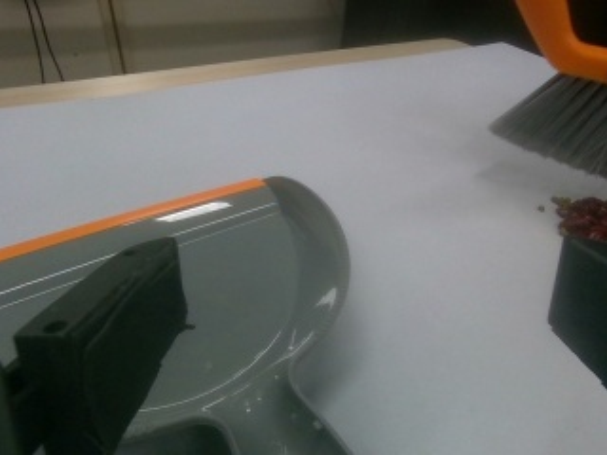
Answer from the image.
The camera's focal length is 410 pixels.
Is the camera more than 18 cm away from the spot at x=435, y=126?
[A] Yes
[B] No
Answer: [A]
Report the point-to-point distance between the spot at x=126, y=97 and the grey dustpan at x=209, y=285.
[A] 11.4 cm
[B] 23.9 cm
[C] 16.5 cm
Answer: [B]
Is the gap between the camera and the grey dustpan at x=209, y=285 smaller than 12 cm?
[A] Yes
[B] No
Answer: [B]
Depth estimate for the spot at x=126, y=97, please.
[A] 17.9 cm
[B] 4.3 cm
[C] 36.7 cm
[D] 8.7 cm
Answer: [C]
farther from camera: the spot at x=490, y=222 than the spot at x=313, y=59?
[A] No
[B] Yes
Answer: [A]
Measured from the camera, is the spot at x=177, y=363 farther than the spot at x=427, y=190?
[A] Yes
[B] No
Answer: [B]
Estimate depth: the spot at x=465, y=435.
[A] 28.7 cm
[B] 8.8 cm
[C] 15.9 cm
Answer: [C]
Find the real distance, not the image one, between the spot at x=490, y=222 and the spot at x=465, y=435.
[A] 15.1 cm
[B] 32.9 cm
[C] 3.1 cm
[D] 6.9 cm
Answer: [A]
